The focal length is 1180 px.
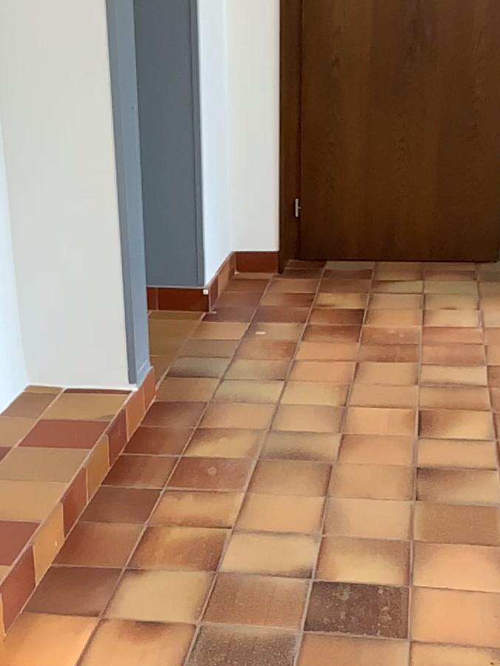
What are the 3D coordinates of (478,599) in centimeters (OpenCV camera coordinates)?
(56, 66, 290)

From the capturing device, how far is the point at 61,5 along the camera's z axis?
3.72 m

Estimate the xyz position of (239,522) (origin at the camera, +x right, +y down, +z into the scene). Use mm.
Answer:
(-28, 535, 3329)

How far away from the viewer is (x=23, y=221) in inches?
153

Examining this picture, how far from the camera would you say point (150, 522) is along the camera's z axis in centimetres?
334

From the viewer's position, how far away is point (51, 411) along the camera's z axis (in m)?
3.93

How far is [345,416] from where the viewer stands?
4.09m

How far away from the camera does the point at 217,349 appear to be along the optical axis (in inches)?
190

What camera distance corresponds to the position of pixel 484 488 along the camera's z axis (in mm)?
3520

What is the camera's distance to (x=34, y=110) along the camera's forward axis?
3802mm

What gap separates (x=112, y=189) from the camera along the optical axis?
3959mm
